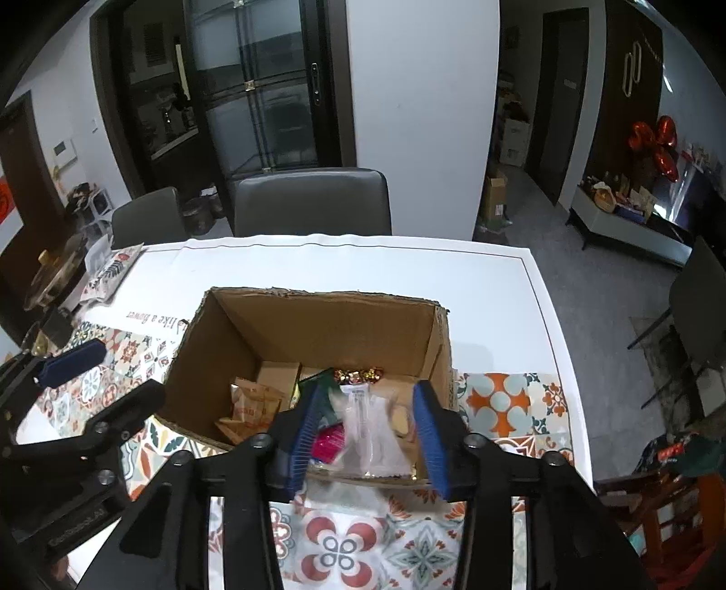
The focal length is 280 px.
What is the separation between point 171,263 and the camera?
1.817 feet

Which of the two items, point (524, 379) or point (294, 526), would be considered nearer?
point (294, 526)

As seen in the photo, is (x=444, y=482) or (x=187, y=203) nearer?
(x=444, y=482)

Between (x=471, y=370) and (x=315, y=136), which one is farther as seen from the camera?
(x=315, y=136)

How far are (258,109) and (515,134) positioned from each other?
2811mm

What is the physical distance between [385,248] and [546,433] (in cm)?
42.2

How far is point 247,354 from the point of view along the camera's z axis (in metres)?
0.337

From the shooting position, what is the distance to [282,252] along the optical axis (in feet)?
1.770

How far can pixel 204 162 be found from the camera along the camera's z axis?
1.934m

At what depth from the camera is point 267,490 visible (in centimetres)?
6.3

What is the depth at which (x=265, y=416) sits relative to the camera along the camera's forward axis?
287mm

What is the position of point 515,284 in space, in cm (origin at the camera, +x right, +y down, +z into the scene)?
(26.7, -5.1, 45.4)

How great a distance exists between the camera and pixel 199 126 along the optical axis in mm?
1048

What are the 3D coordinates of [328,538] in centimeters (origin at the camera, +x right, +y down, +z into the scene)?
(-4.2, 24.5, 22.8)

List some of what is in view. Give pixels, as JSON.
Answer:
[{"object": "clear bag", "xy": [372, 435]}]

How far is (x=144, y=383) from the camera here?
10.5cm

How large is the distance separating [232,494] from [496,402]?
34.2cm

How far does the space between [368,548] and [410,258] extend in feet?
1.510
